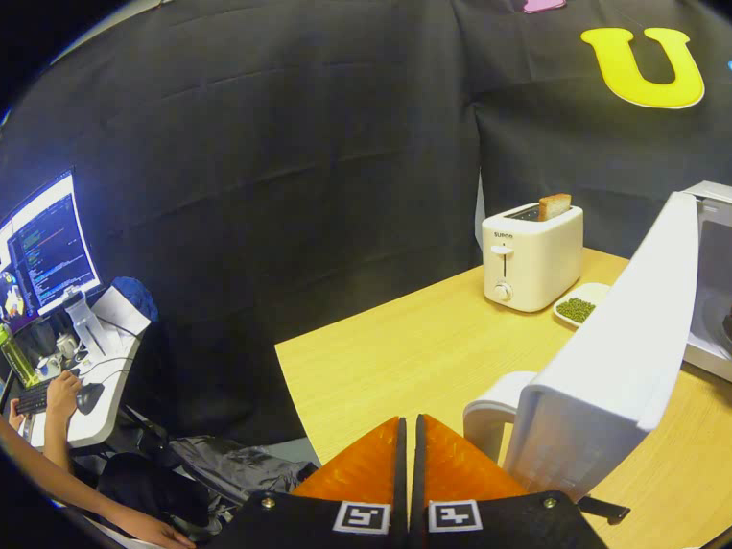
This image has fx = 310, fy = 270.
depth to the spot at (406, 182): 35 inches
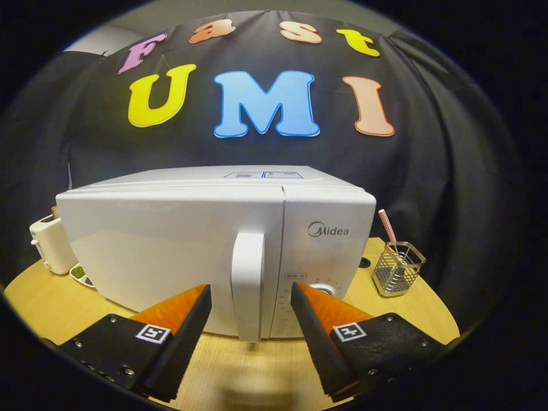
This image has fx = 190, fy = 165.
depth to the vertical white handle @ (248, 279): 4 inches
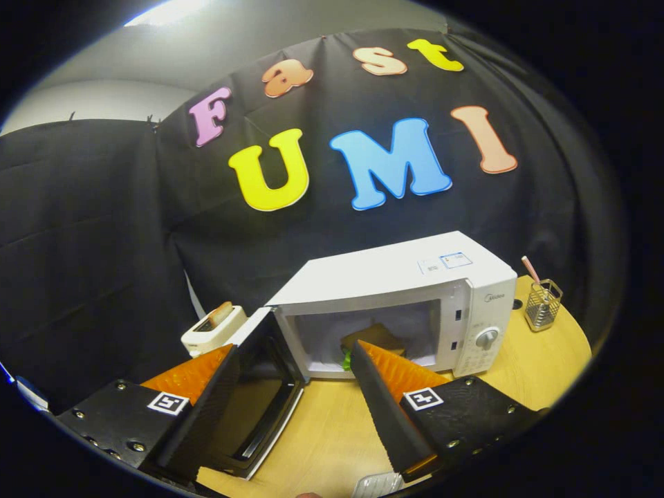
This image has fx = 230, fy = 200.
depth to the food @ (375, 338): 17 inches
